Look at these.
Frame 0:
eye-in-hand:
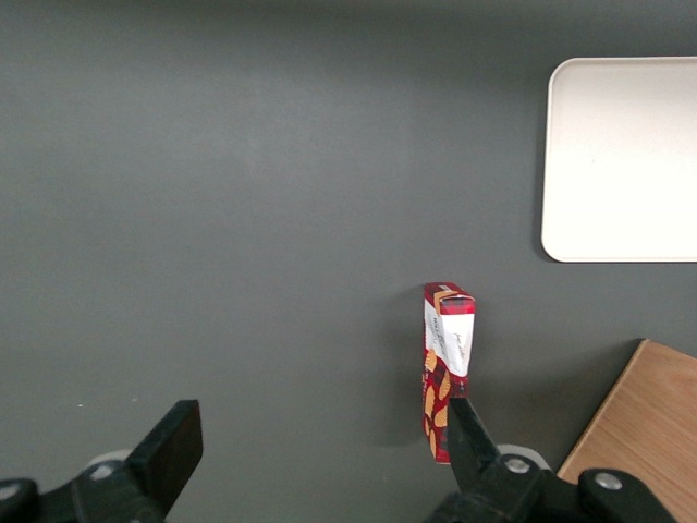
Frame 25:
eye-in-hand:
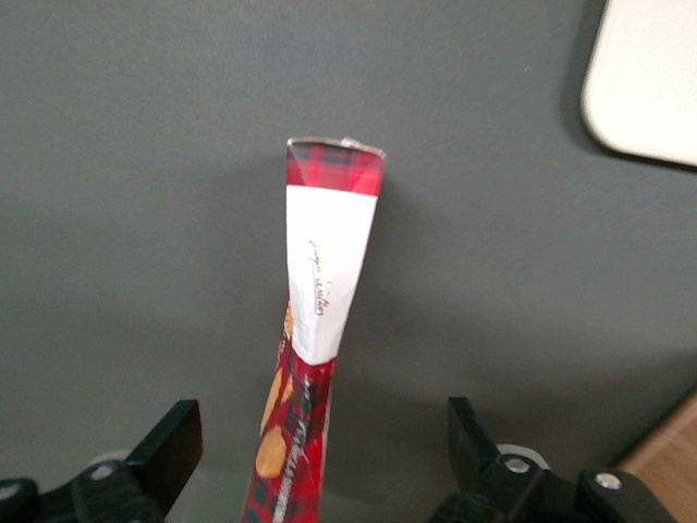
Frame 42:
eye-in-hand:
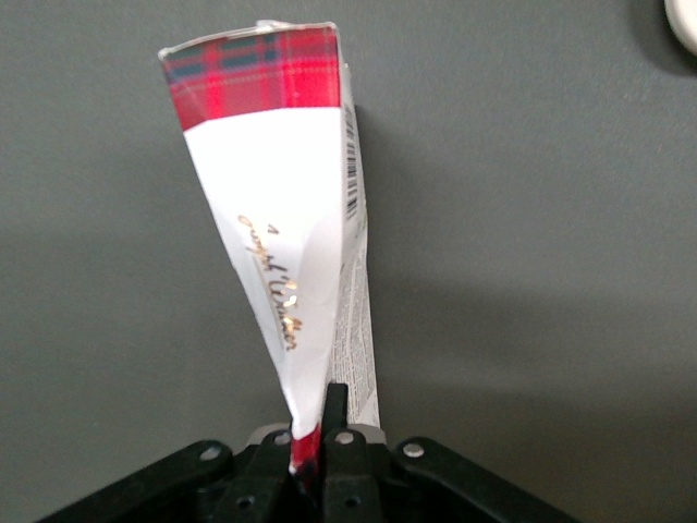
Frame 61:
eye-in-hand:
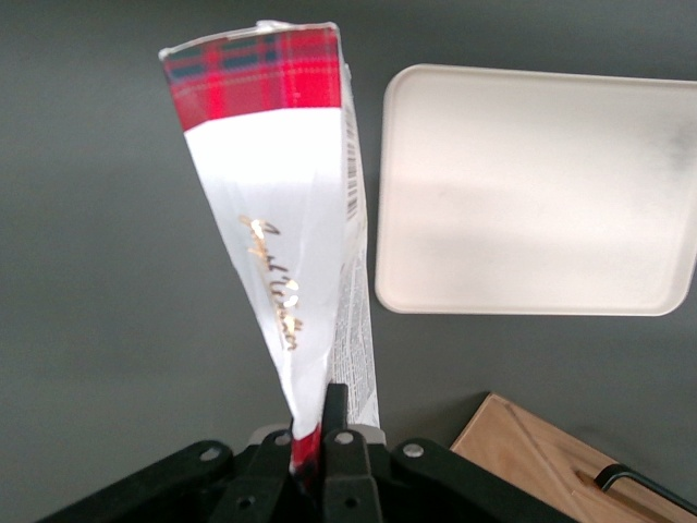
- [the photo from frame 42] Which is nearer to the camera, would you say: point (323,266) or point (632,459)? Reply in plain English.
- Of point (632,459) and point (323,266), the one nearer the lens is point (323,266).
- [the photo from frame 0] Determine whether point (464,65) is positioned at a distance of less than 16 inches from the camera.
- no
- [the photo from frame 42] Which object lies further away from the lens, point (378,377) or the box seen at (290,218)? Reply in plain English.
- Checking point (378,377) against the box seen at (290,218), the farther from the camera turns out to be point (378,377).
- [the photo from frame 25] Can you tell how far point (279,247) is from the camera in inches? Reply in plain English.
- The range from the camera to point (279,247) is 11.0 inches.
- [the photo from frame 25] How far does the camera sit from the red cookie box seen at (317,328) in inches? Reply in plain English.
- Along the camera's viewing axis, the red cookie box seen at (317,328) is 6.6 inches out.
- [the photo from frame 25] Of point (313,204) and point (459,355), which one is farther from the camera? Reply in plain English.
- Of point (459,355) and point (313,204), the more remote from the camera is point (459,355).
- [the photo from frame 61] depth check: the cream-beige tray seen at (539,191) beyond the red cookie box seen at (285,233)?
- yes
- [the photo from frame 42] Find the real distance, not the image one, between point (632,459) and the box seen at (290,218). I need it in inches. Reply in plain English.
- Point (632,459) and the box seen at (290,218) sit about 9.3 inches from each other.
